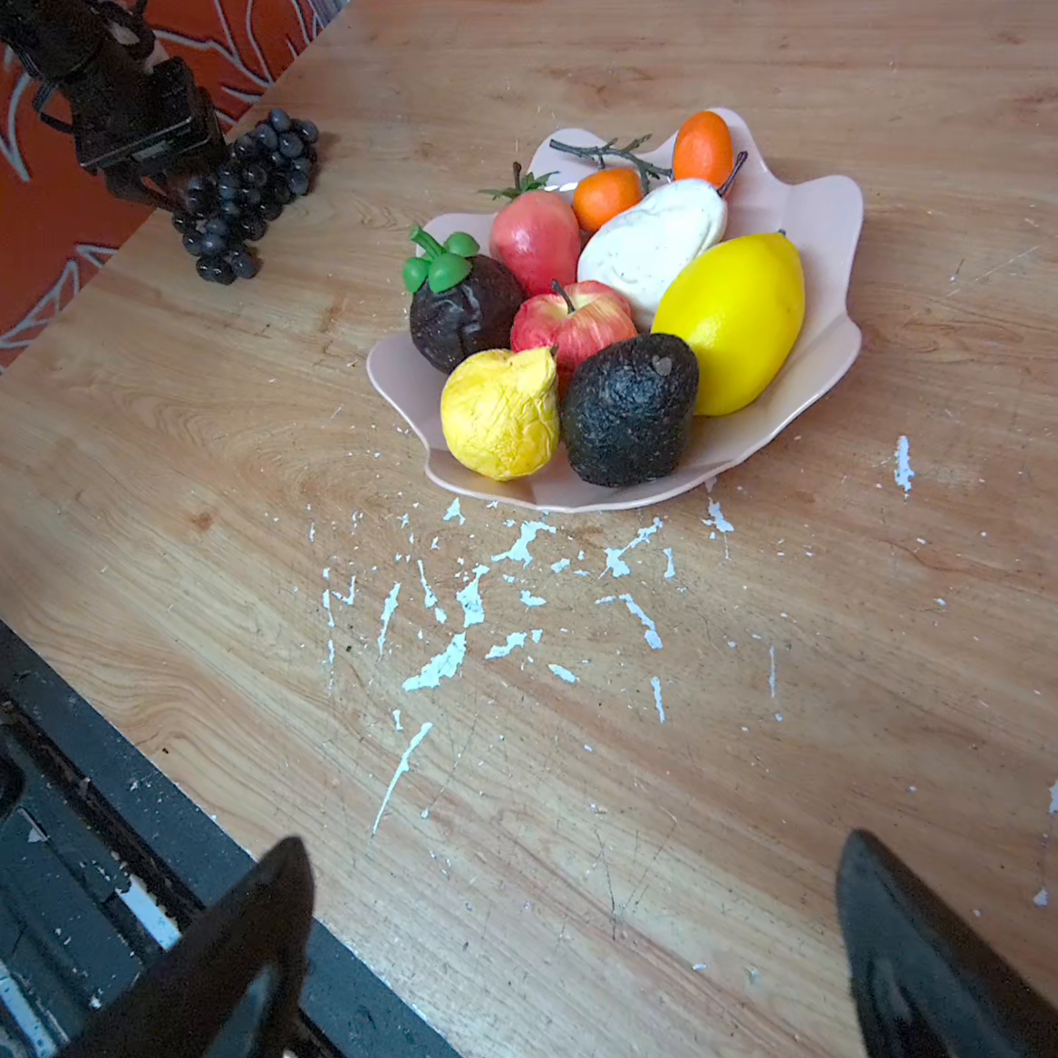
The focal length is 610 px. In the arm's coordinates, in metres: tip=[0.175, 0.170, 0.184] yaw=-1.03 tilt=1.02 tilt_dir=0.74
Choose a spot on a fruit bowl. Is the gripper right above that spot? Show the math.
Fruit bowl: pixel (812, 210)
Where the gripper would land: (706, 876)
Error right in the image ≈ 0.092 m
Error up in the image ≈ 0.274 m
Image right, in the arm's axes = (cos(yaw), sin(yaw)) = (cos(-1.03), sin(-1.03)) = (0.515, -0.857)
Image up, in the arm's axes = (-sin(yaw), cos(yaw)) = (0.857, 0.515)
Move = error right × image right + error up × image up = 0.092 × (0.515, -0.857) + 0.274 × (0.857, 0.515) = (0.282, 0.062) m
Target = tip + move = (0.175, 0.170) + (0.282, 0.062) = (0.457, 0.232) m
Length of the move = √(0.282² + 0.062²) = 0.289 m
Lined up (within 0.02 m)? 0.289 ≥ 0.02, so no
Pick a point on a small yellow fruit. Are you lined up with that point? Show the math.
Small yellow fruit: pixel (502, 388)
Where the gripper would land: (706, 876)
Error right in the image ≈ -0.055 m
Error up in the image ≈ 0.169 m
Image right, in the arm's axes = (cos(yaw), sin(yaw)) = (cos(-1.03), sin(-1.03)) = (0.515, -0.857)
Image up, in the arm's axes = (-sin(yaw), cos(yaw)) = (0.857, 0.515)
Move = error right × image right + error up × image up = -0.055 × (0.515, -0.857) + 0.169 × (0.857, 0.515) = (0.117, 0.134) m
Target = tip + move = (0.175, 0.170) + (0.117, 0.134) = (0.292, 0.304) m
Length of the move = √(0.117² + 0.134²) = 0.178 m
Lined up (within 0.02 m)? 0.178 ≥ 0.02, so no
